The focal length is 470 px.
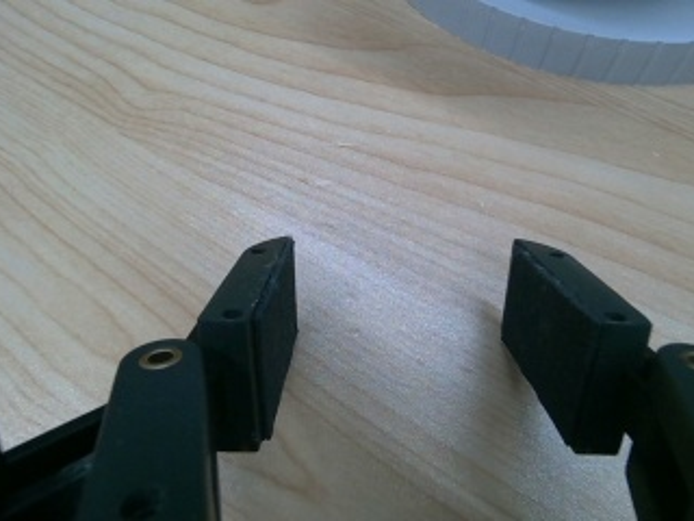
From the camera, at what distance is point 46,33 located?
16.6 cm

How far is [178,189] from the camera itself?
0.131 meters

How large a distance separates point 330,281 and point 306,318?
0.036 ft

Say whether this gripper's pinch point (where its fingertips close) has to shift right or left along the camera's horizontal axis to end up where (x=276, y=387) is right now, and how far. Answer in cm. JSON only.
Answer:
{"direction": "left", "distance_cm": 2.4}

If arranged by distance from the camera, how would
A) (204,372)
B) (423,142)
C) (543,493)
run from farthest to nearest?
(423,142)
(543,493)
(204,372)

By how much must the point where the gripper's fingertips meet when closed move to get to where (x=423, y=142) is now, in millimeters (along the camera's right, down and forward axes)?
(10, -41, 25)

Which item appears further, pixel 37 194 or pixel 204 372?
pixel 37 194

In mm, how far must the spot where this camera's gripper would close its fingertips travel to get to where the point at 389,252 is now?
11

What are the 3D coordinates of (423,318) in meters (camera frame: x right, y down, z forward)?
(0.018, 0.013, 0.110)

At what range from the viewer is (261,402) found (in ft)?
0.236

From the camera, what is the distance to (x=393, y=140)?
0.452ft

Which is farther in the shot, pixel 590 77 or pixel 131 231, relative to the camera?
pixel 590 77

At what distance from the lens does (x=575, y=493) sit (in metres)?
0.091

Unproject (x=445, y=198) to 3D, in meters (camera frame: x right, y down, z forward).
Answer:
(0.027, -0.017, 0.127)

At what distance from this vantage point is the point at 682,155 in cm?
13.3

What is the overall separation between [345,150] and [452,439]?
0.082m

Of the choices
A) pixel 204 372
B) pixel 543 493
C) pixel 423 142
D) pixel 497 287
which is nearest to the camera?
pixel 204 372

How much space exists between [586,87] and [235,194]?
114mm

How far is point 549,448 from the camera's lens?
9.5 cm

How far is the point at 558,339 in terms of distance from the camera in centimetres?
7.6

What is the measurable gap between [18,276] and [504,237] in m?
0.122

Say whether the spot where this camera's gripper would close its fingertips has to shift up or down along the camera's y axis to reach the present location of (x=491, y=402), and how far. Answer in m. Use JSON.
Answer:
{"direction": "down", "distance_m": 0.024}

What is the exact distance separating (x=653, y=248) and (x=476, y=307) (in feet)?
0.166

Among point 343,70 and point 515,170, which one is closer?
point 515,170

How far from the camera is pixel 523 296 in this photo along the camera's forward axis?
87 mm

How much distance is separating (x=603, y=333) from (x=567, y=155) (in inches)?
3.29

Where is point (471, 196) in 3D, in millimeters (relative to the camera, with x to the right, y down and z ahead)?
(34, -17, 127)
